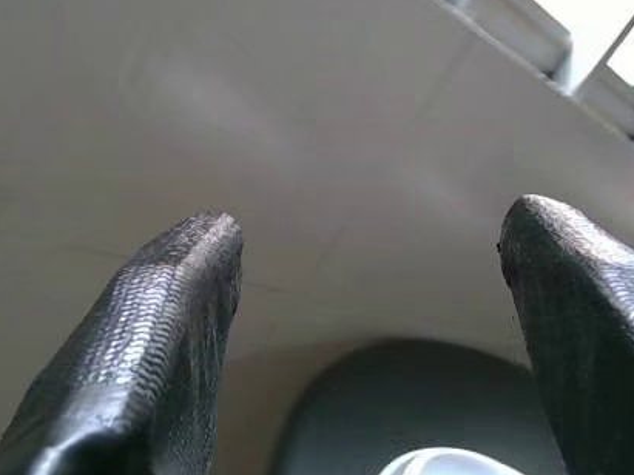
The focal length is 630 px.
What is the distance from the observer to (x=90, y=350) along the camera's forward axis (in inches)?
2.52

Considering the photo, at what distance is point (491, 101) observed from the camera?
0.46 meters

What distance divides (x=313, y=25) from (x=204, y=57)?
68 mm

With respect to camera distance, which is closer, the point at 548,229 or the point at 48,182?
the point at 548,229

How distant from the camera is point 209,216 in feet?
0.33

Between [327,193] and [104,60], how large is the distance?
18.4cm

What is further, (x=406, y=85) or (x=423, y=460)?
(x=406, y=85)

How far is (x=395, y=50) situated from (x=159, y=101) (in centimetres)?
15.5

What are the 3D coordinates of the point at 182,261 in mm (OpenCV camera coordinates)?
(-17, 3, 79)

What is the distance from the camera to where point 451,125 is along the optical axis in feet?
1.51

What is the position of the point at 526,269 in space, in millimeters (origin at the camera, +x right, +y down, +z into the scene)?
(31, 5, 94)

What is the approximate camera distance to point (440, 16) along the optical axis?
1.296 ft

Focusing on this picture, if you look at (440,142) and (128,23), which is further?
(440,142)

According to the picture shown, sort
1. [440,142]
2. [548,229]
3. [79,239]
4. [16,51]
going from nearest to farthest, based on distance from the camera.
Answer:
[548,229] < [16,51] < [79,239] < [440,142]

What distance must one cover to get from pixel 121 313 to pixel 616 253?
0.06 m

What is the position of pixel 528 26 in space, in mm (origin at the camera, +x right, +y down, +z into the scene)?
(189, -188, 544)

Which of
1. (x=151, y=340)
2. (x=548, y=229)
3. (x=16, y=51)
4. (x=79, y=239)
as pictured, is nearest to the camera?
(x=151, y=340)

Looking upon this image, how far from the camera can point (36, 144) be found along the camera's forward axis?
0.33 meters

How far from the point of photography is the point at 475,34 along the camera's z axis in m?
0.42

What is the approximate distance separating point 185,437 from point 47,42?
0.945ft

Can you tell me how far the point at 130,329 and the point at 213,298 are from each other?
0.02m

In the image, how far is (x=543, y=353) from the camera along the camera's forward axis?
0.289 ft

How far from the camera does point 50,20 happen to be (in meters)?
0.30
